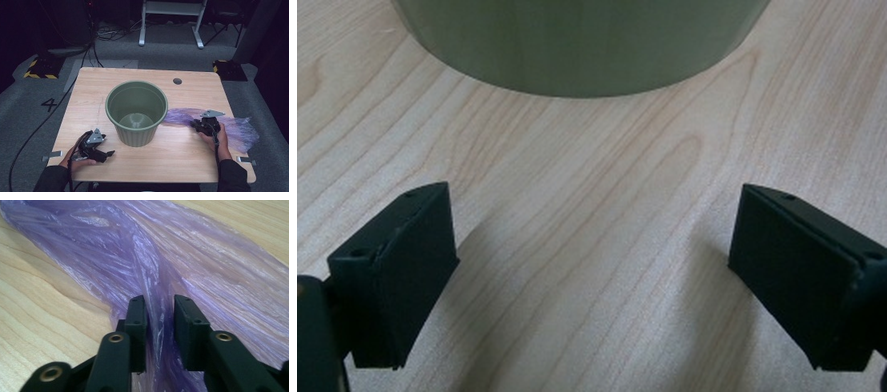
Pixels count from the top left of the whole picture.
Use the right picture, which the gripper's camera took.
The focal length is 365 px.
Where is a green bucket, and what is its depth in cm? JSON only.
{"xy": [577, 42], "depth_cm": 10.6}
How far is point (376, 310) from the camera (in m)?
0.064
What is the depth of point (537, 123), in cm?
12.3
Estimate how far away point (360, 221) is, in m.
0.107
